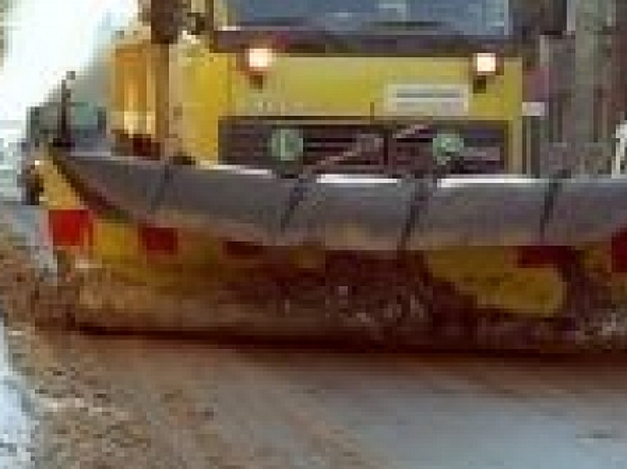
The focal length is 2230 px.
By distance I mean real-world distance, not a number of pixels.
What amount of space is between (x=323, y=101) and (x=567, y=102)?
1760 inches

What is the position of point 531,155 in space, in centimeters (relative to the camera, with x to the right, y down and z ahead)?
(155, -56, 1582)

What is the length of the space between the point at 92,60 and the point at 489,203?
13511mm

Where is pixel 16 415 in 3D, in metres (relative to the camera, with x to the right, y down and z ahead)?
(-1.28, 0.78, 9.64)

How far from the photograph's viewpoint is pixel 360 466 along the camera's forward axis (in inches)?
369

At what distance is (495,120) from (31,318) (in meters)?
3.34

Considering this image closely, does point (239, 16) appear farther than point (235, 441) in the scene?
Yes

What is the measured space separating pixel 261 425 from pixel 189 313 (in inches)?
136

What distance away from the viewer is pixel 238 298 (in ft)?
45.7

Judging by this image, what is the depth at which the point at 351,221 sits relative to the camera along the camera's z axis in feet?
43.3

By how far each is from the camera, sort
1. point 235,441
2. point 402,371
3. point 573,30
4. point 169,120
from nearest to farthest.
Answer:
point 235,441
point 402,371
point 169,120
point 573,30

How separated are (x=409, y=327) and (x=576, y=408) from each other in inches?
101

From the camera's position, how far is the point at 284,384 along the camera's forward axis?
1220cm

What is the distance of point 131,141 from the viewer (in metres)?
18.6

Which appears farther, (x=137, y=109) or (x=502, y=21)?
(x=137, y=109)

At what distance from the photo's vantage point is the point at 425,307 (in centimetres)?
1386

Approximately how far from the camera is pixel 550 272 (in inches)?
536

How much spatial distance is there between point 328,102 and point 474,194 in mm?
1751

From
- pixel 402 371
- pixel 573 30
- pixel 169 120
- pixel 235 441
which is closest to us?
pixel 235 441

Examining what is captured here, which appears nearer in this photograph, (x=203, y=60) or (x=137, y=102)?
(x=203, y=60)

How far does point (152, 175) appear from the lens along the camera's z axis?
1349 cm

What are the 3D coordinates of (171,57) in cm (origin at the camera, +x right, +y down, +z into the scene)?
(-103, -127, 1606)

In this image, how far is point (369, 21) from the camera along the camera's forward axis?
14.8 meters
